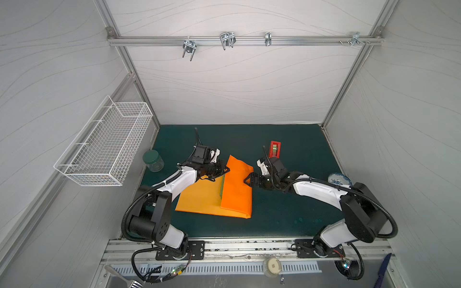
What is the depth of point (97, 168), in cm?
65.2
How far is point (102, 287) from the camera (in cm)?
67.9
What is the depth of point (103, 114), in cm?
72.6
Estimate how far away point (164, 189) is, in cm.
48.8
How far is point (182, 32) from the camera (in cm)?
81.8
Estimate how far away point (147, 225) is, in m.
0.444
